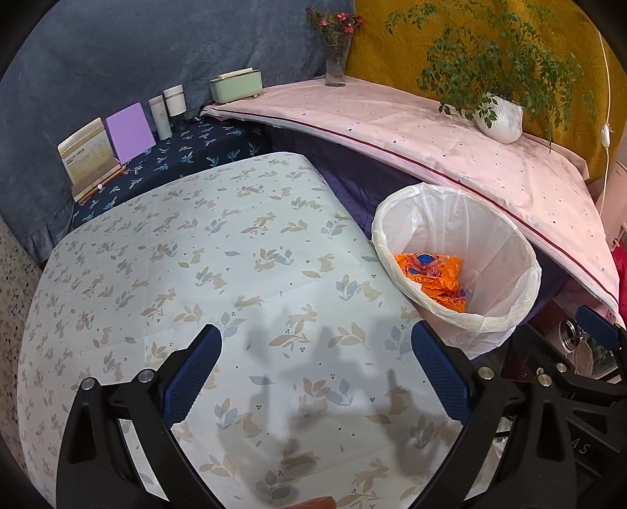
In three-dimensional space, how far apart are the spot at pixel (410, 407) and the spot at pixel (304, 172)? (in cm) -> 37.9
Could you tell me how far apart the spot at pixel (218, 64) and the spot at pixel (333, 441) really are? (in cm) -> 118.3
What's the camera depth reading for the spot at pixel (238, 271)? (in cm) -> 26.1
